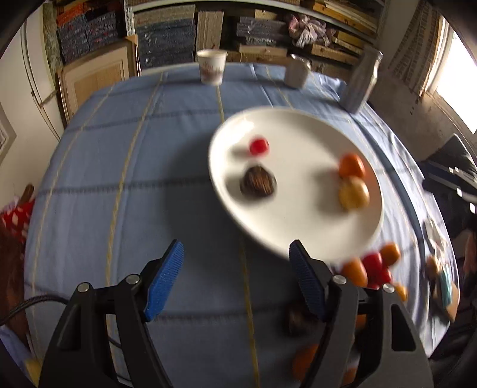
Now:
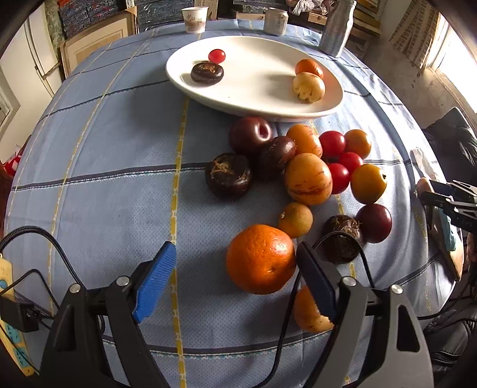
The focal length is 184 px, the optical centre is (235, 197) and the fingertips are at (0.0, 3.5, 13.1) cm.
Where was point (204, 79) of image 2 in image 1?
[257, 197]
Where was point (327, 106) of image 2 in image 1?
[372, 226]
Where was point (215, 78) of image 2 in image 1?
[269, 195]
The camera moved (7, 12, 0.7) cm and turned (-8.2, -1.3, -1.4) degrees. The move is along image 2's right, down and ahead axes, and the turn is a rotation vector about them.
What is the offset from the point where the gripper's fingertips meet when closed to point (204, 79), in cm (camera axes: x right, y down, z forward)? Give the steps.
In image 1: (257, 197)
Lens distortion: too large to triangulate
Depth ≈ 19.6 cm
Right of the camera ≈ -4.0 cm
Down from the camera ≈ -14.9 cm
Offset = (right, down, depth) − fingertips = (-4.0, -14.9, 19.6) − (0.0, 3.5, 13.1) = (-4.0, -18.4, 6.5) cm
Between the fingers? no
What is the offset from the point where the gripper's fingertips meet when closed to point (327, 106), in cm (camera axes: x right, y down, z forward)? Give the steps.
In image 1: (372, 226)
Lens distortion: too large to triangulate
Depth ≈ 19.4 cm
Right of the camera ≈ 11.8 cm
Down from the camera ≈ -11.7 cm
Offset = (right, down, depth) − fingertips = (11.8, -11.7, 19.4) − (0.0, 3.5, 13.1) = (11.8, -15.2, 6.3) cm
Between the fingers? no
